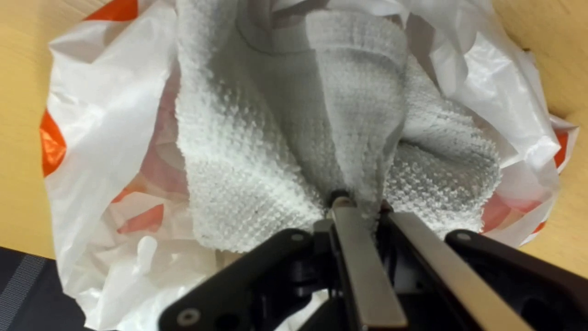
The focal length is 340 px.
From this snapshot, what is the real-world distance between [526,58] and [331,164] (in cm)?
12.2

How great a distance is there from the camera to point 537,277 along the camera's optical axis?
0.100m

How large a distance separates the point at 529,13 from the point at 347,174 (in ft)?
0.415

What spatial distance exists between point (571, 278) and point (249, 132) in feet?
0.379

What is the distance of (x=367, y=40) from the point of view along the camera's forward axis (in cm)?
14.3

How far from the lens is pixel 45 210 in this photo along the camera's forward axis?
1.296 feet

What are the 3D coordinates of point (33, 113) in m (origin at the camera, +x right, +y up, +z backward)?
(-0.207, 0.043, -0.267)

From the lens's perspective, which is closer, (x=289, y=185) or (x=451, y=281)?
(x=451, y=281)

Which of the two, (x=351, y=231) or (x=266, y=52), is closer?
(x=351, y=231)

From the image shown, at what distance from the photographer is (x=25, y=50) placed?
21.9cm

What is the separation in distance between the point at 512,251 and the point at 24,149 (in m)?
0.373

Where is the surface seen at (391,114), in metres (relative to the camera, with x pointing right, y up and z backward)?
(0.041, 0.023, -0.142)

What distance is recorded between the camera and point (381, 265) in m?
0.096

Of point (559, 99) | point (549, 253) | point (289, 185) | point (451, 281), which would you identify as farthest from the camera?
point (549, 253)

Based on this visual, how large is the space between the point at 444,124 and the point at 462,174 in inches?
0.94

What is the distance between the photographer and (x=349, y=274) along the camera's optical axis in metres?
0.092

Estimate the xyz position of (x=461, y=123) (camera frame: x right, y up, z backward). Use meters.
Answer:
(0.077, 0.020, -0.157)

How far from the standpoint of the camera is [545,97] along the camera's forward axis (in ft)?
0.669

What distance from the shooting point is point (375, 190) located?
5.43 inches

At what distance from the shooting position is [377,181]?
0.138 metres

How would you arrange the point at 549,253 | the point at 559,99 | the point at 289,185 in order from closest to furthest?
the point at 289,185, the point at 559,99, the point at 549,253
